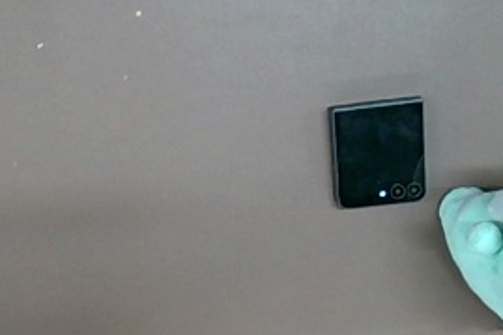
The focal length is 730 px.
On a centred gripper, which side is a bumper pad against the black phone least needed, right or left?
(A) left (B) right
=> A
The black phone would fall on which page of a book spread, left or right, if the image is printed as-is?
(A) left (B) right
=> B
